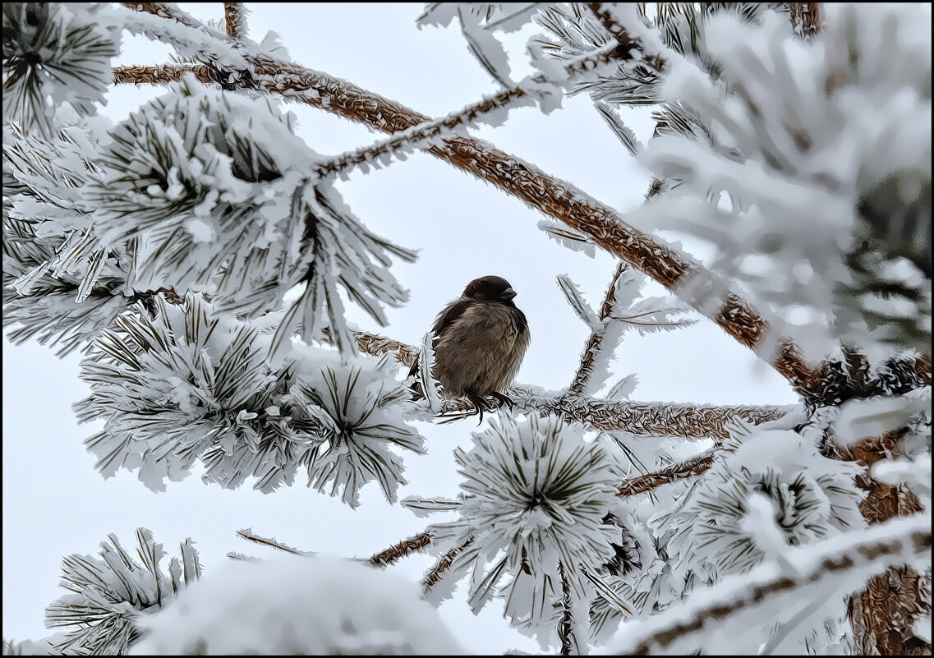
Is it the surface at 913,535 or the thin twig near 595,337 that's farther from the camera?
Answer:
The thin twig near 595,337 is further.
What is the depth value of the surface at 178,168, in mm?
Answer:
It's roughly 336 mm from the lens.
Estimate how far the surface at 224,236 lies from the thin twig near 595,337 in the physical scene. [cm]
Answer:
It's about 32.4 cm.
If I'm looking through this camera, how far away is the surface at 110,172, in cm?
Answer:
Approximately 33.7 cm.
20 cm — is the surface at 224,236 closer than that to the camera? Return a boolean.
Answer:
false
